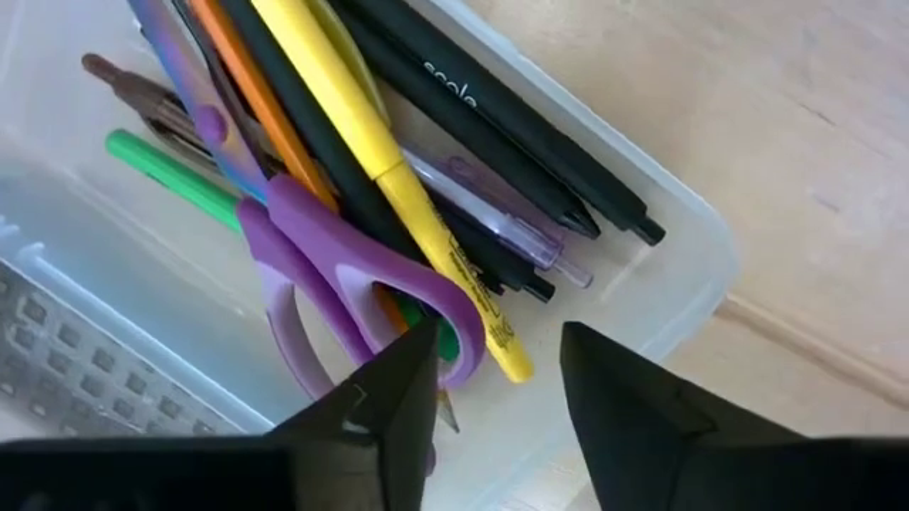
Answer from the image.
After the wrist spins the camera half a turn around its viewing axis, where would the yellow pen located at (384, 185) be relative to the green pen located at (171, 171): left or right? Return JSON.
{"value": "left"}
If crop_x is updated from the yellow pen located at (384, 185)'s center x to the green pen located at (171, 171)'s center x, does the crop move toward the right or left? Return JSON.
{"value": "left"}
